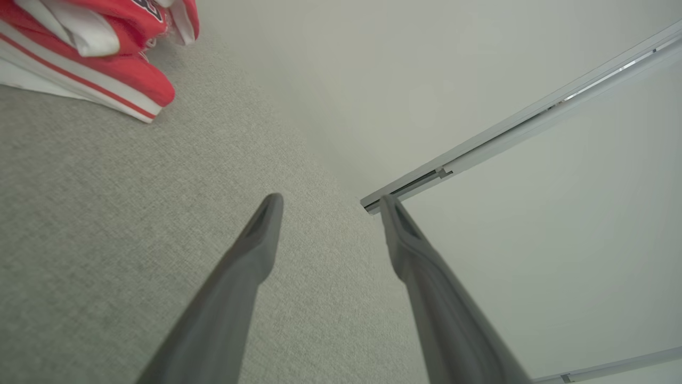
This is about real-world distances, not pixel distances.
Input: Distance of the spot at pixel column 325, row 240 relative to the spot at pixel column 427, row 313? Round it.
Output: 23 cm.
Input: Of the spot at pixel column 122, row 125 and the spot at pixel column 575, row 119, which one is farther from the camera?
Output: The spot at pixel column 575, row 119.
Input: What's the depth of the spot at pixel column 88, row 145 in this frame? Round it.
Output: 15 cm.
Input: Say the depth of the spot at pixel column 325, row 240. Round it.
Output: 29 cm.
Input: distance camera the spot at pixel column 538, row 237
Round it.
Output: 73 cm.
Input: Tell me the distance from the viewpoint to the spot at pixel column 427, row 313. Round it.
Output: 6 cm.
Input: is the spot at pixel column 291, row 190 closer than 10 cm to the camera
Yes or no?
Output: No.
